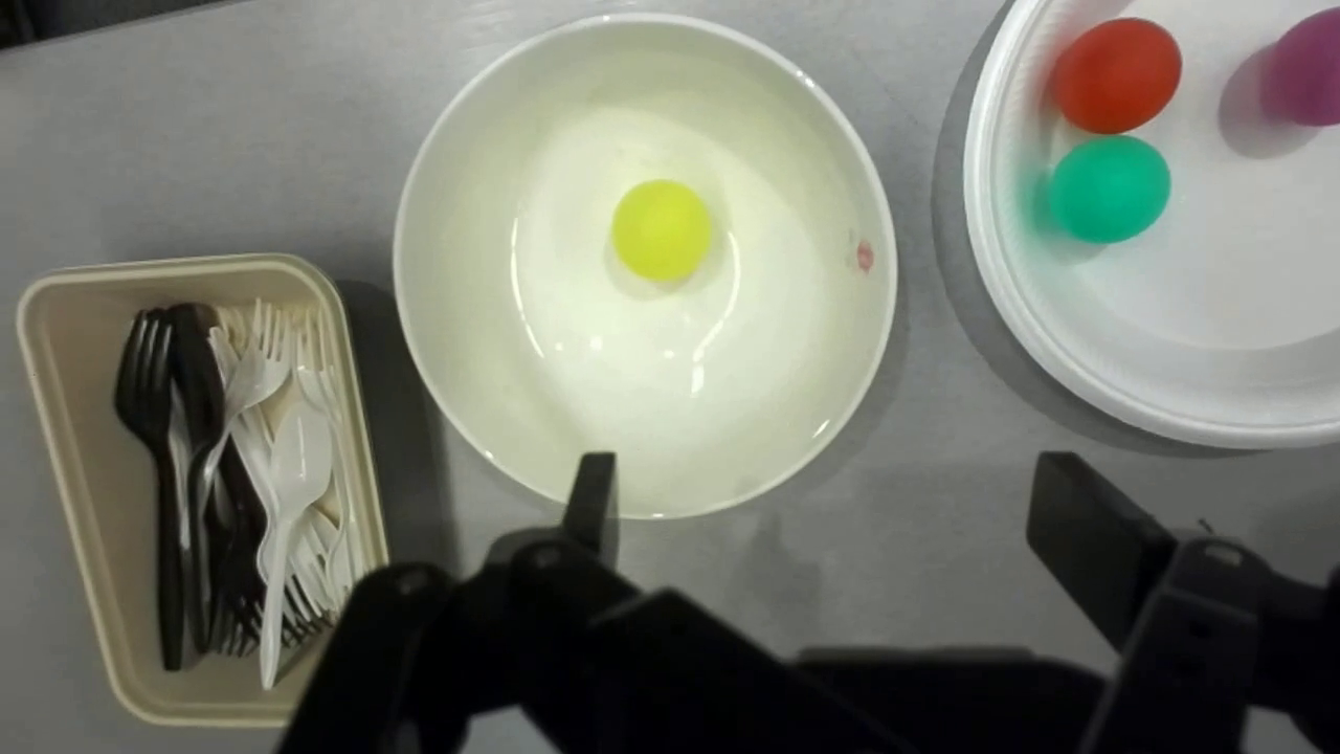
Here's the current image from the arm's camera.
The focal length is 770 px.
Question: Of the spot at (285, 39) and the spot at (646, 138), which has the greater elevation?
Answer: spot at (646, 138)

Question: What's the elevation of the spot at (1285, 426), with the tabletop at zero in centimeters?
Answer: 2.7

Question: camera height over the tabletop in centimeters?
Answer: 34.0

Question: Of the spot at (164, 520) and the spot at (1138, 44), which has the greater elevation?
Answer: spot at (1138, 44)

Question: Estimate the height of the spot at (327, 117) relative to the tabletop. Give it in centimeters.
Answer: 0.0

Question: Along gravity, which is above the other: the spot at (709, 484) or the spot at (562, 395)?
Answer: spot at (709, 484)

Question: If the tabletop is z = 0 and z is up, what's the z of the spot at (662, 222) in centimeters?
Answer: 4.5

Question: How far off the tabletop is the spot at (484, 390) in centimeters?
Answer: 5.8

